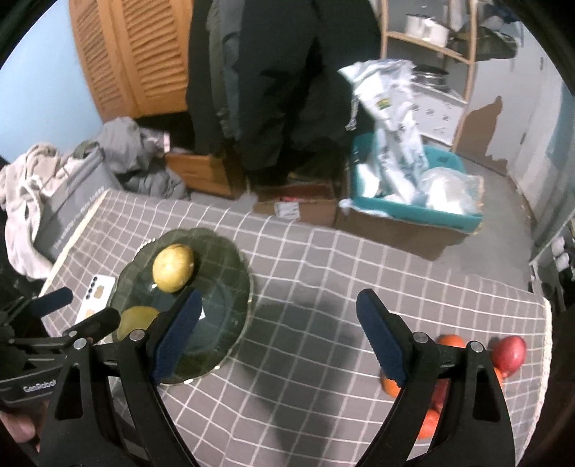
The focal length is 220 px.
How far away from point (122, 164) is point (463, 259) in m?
1.40

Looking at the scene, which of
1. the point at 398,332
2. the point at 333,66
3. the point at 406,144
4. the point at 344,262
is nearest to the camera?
the point at 398,332

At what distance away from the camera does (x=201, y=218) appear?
0.39 meters

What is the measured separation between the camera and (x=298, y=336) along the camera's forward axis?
25.3 cm

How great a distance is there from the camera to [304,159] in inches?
34.62

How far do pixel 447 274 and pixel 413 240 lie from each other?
0.735 feet

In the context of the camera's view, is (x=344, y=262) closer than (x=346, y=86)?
Yes

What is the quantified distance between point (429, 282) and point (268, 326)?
25.3 cm

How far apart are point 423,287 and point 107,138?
3.285 feet

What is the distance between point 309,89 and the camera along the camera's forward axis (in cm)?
48.3

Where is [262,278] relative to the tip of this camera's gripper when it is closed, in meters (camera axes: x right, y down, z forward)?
(-0.025, 0.031, 0.191)

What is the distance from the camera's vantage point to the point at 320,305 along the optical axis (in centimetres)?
27.6

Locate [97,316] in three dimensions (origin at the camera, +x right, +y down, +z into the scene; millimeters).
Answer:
(-126, 59, 108)

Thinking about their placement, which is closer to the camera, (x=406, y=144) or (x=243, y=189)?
(x=406, y=144)

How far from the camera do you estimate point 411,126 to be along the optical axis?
461 millimetres

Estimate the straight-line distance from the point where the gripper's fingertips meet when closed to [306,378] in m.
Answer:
0.17

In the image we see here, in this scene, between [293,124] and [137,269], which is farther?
[293,124]

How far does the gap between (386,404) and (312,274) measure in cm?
21.8

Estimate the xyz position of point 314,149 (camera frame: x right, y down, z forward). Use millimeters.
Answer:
(102, -230, 578)

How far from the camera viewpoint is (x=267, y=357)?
9.32 inches

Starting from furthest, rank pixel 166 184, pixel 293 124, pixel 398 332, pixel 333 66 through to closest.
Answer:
pixel 166 184, pixel 293 124, pixel 333 66, pixel 398 332

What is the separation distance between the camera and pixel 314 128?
21.05 inches

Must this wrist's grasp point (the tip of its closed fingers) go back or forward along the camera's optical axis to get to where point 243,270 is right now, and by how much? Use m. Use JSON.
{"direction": "forward", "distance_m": 0.158}

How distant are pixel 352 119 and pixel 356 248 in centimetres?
27.7

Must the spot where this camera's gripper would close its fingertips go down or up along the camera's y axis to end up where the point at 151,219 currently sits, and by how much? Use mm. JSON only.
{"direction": "up", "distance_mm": 64}

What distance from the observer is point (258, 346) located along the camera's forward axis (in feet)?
0.82

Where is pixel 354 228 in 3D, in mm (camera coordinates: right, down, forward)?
(184, -9, 517)
